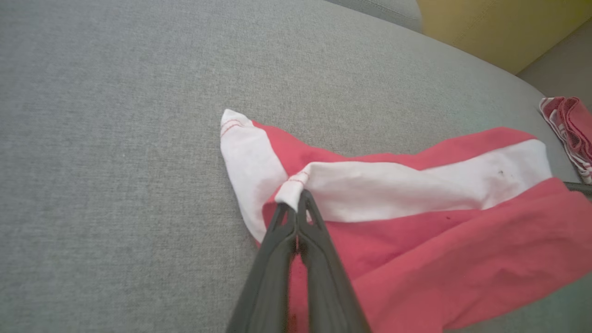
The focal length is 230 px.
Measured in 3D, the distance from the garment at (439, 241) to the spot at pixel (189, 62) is 8 inches.
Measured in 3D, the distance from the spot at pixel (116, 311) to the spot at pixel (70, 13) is 8 inches.
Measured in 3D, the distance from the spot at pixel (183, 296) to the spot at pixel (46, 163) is 4 inches.
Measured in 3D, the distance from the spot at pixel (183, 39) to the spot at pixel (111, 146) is 4 inches.
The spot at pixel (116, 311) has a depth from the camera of 4 inches.
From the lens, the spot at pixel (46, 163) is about 4 inches away.
